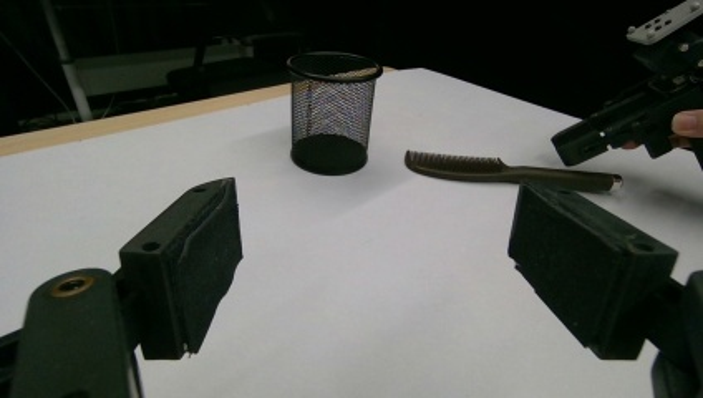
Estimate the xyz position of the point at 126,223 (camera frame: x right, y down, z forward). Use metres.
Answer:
(-0.174, 0.019, 0.278)

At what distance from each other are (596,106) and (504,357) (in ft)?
3.86

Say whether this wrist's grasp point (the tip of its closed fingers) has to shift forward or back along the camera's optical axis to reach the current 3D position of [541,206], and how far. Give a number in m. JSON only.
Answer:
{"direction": "back", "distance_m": 0.022}

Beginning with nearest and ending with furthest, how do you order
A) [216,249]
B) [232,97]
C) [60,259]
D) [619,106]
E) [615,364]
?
[216,249] < [615,364] < [60,259] < [619,106] < [232,97]

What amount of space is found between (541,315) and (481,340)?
0.170ft

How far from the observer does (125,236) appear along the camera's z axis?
267 millimetres

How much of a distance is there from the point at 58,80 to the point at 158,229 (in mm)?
1865

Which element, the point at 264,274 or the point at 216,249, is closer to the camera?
the point at 216,249

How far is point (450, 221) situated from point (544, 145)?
245 mm

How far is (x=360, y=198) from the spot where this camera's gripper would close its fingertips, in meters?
0.22

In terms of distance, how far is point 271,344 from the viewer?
0.675 feet

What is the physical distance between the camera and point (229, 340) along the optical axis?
0.674 feet

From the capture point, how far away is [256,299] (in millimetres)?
231

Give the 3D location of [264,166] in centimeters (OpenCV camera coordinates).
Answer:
(-8.7, -3.3, 36.6)

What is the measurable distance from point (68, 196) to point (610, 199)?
1.693 ft

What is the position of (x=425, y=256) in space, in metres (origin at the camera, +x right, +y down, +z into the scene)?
(0.058, 0.044, 0.277)

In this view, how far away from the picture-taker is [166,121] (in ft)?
1.51

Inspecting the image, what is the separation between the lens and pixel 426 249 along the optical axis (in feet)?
0.93

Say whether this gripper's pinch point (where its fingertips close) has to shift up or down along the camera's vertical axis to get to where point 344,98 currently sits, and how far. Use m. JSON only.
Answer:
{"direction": "up", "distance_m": 0.095}

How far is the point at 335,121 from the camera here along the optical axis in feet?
1.08

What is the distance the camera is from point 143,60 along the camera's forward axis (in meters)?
1.49

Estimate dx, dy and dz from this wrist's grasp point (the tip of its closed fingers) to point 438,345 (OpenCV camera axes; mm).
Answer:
(43, 81, 102)

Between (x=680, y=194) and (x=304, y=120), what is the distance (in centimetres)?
42.2

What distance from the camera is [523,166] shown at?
384 mm

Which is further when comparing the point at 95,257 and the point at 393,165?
the point at 393,165

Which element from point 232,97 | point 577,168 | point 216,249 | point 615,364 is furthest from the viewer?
point 232,97

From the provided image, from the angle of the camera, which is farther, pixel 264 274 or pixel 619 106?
pixel 619 106
